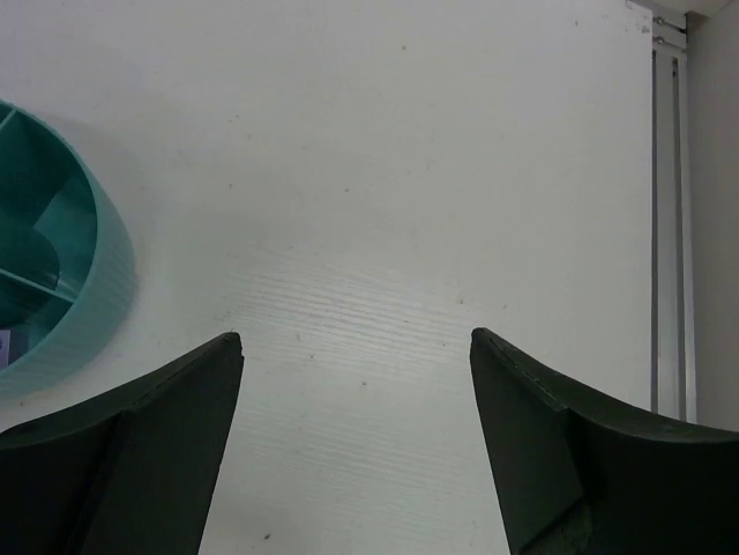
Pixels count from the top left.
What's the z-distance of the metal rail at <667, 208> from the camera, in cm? The metal rail at <667, 208> sits about 44.7cm away.
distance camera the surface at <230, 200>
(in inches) About 13.1in from the camera.
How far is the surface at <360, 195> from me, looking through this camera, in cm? Around 35.9cm.
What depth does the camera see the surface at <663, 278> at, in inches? Depth: 16.5in.
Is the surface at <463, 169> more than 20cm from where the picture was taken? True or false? true
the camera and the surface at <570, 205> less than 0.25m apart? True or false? false
